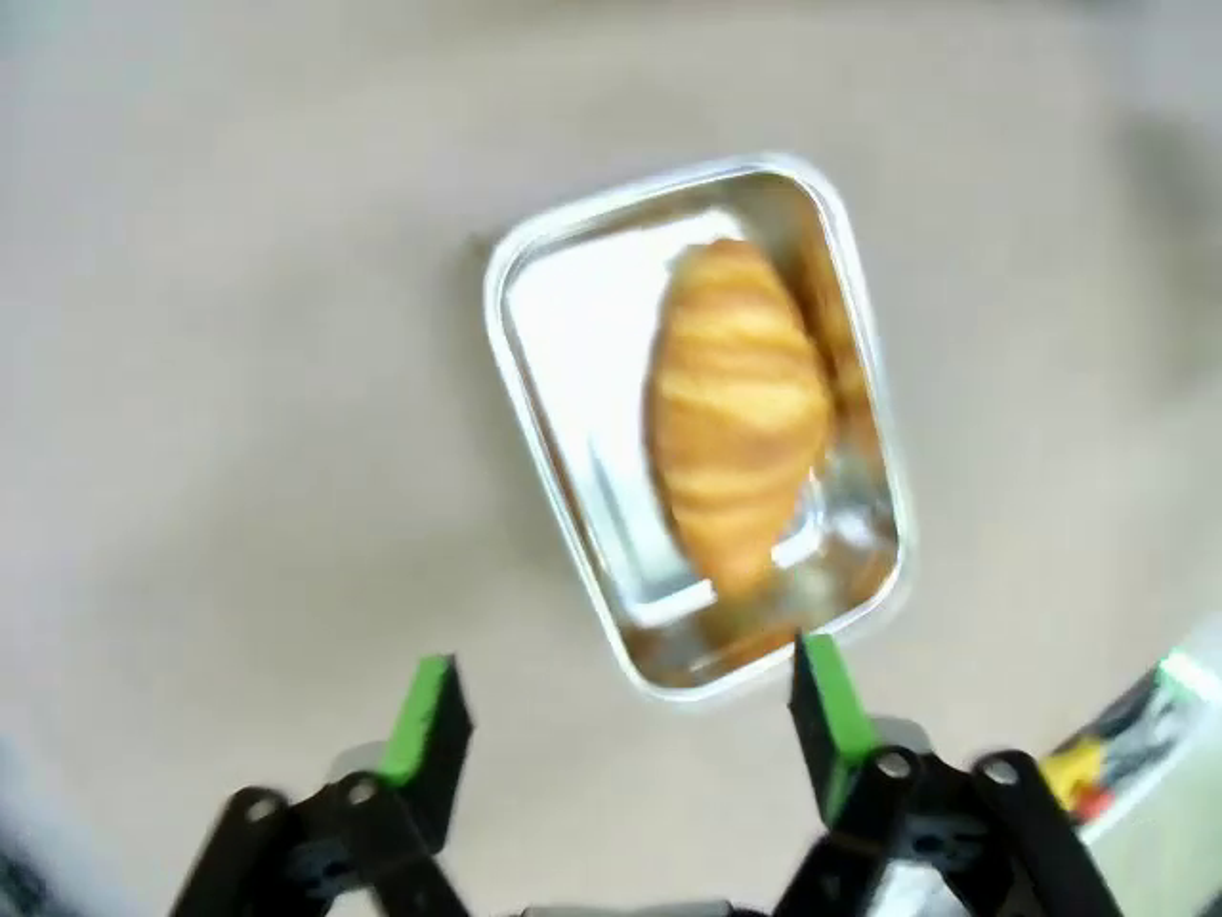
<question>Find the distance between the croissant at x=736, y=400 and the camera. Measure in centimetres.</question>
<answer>24.1 centimetres.</answer>
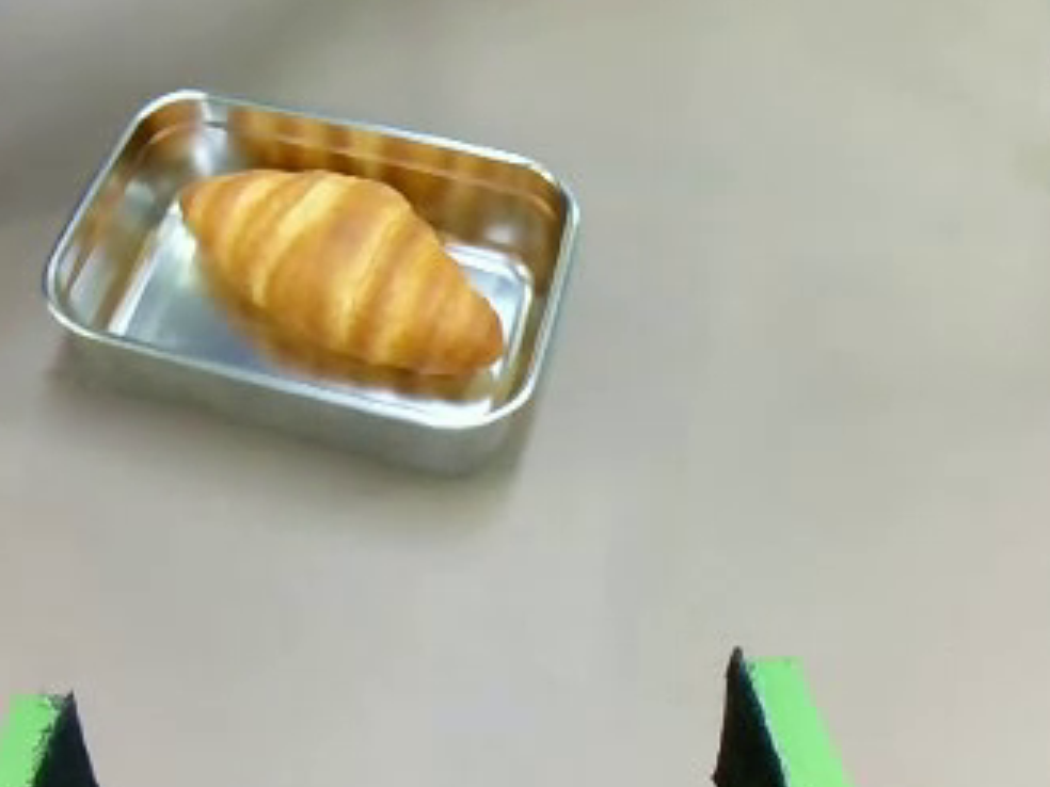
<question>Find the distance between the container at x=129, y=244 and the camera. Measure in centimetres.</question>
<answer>47.2 centimetres.</answer>
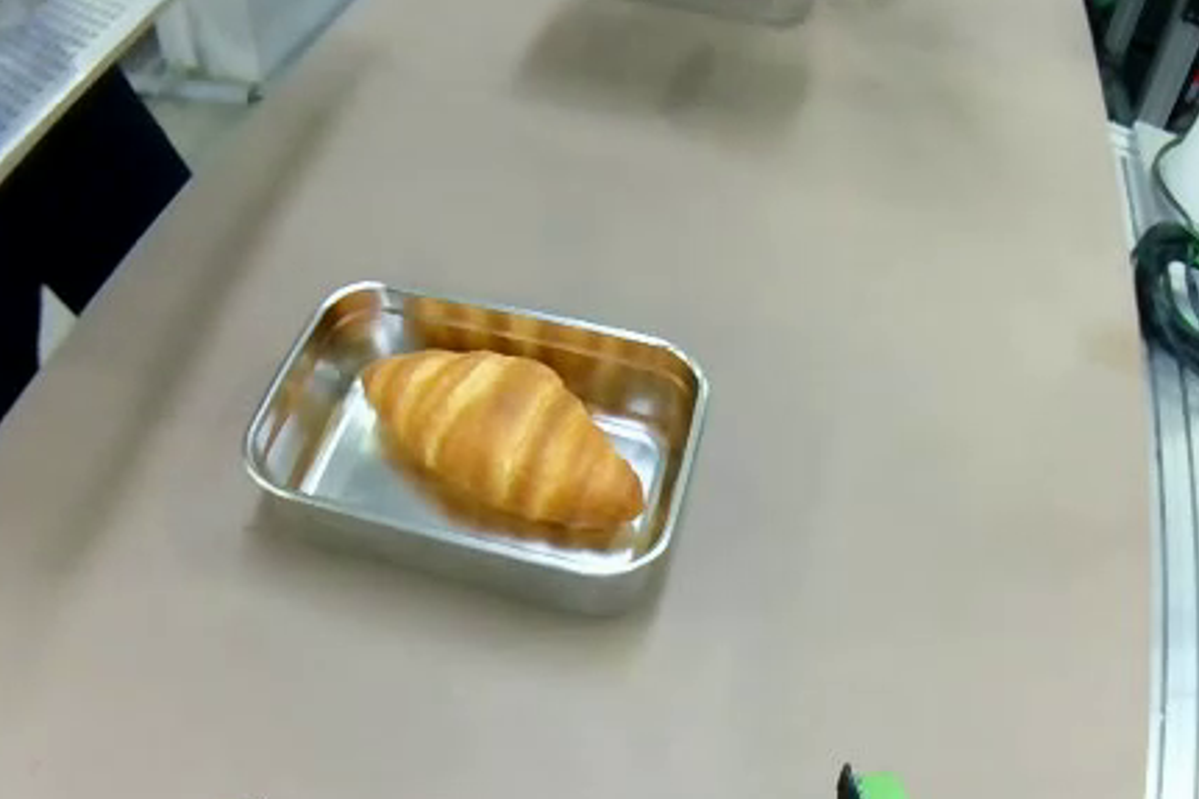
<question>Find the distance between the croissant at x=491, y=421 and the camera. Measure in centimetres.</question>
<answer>43.6 centimetres.</answer>
